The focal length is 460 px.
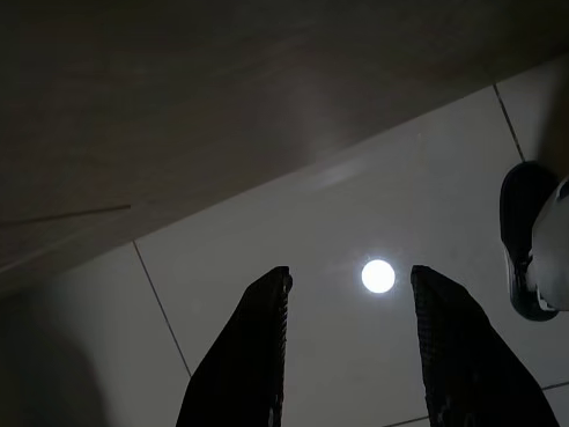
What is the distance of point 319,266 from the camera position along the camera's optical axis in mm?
666

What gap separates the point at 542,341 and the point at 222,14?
629mm

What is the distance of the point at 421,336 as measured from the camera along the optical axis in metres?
0.10

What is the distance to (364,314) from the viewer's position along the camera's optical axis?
65.6cm

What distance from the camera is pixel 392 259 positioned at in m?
0.63

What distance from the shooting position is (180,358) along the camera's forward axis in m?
0.77

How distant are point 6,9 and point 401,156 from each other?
0.56 metres

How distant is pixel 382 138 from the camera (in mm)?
610

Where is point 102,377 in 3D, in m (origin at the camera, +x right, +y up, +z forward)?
(-0.327, -0.296, 0.834)

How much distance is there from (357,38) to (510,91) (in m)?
0.47

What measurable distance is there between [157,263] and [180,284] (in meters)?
0.05

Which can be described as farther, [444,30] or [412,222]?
[412,222]

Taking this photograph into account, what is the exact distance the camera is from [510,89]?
559 mm

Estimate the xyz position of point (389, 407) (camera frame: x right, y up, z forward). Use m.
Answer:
(0.157, -0.292, 0.666)

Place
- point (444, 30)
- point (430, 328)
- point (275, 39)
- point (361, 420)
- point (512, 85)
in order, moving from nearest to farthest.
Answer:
point (430, 328), point (275, 39), point (444, 30), point (512, 85), point (361, 420)

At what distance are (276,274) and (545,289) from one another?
1.038ft

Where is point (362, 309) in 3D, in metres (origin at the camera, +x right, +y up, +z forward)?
(0.114, -0.140, 0.657)

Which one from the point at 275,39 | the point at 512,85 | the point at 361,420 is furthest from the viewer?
the point at 361,420

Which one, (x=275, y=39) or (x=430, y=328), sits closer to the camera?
(x=430, y=328)

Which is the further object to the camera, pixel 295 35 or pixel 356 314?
pixel 356 314

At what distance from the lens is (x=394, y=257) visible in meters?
0.63

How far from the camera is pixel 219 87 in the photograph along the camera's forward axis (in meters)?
0.18

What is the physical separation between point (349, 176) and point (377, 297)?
0.584 feet
